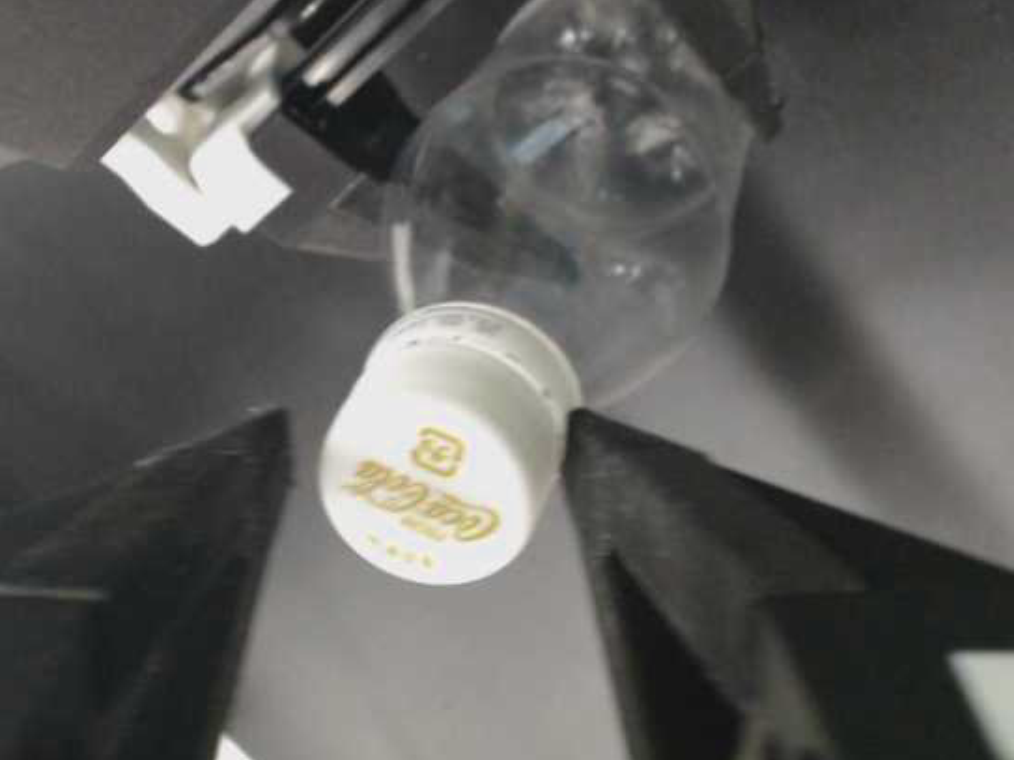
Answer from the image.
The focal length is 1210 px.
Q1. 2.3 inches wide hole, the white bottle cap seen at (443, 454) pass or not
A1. yes

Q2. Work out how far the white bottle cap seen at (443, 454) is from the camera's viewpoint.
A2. around 152 millimeters

